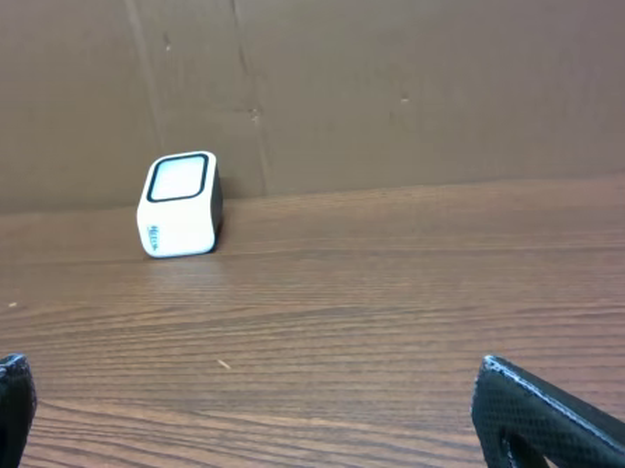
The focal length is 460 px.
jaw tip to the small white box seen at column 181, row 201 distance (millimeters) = 447
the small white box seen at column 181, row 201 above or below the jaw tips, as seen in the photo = above
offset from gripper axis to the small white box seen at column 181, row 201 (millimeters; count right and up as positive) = (-84, -136)
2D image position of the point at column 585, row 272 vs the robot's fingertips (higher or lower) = higher
